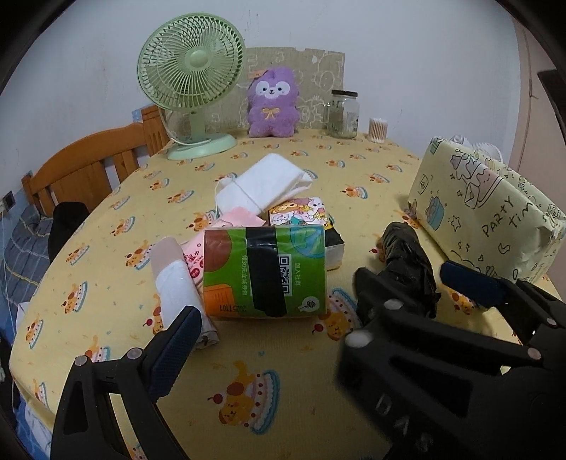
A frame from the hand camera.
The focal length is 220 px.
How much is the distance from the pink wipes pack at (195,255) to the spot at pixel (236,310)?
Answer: 66 mm
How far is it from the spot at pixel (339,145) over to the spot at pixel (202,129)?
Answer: 328 mm
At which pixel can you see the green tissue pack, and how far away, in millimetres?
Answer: (265,272), 120 mm
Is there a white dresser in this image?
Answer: no
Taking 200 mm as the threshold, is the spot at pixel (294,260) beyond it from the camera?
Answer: no
